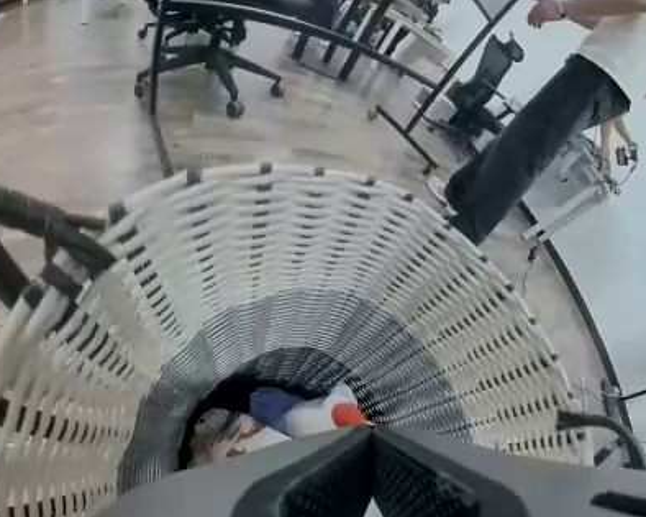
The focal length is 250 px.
Pixel <576, 247> appears at a camera distance of 154cm.
The depth of pixel <532, 288> is 116cm.
Pixel <376, 402> appears at a camera distance of 35cm.
distance from pixel <459, 224> to pixel <528, 393> is roughly 83cm
From the lens, pixel <528, 393> is about 17cm away.
